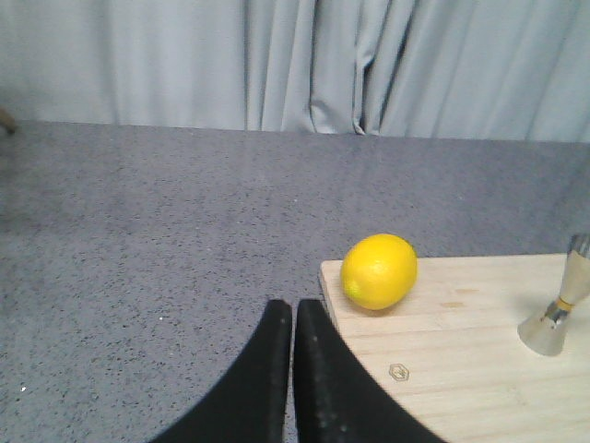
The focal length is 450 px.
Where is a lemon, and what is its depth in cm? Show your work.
Location: (380, 267)
Endpoints: (351, 298), (408, 242)
Size in pixels = √((408 − 351)² + (298 − 242)²) = 80 px
Real size ≈ 7.9 cm
Depth = focal length × real size / size in pixels = 450 × 7.9 / 80 = 44.4 cm
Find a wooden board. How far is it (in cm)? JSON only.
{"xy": [476, 387], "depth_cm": 38.7}
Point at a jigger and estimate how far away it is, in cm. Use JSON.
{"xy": [541, 331], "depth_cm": 42.1}
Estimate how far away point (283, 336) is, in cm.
9.1
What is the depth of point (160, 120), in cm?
71.7
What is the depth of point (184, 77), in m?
0.677
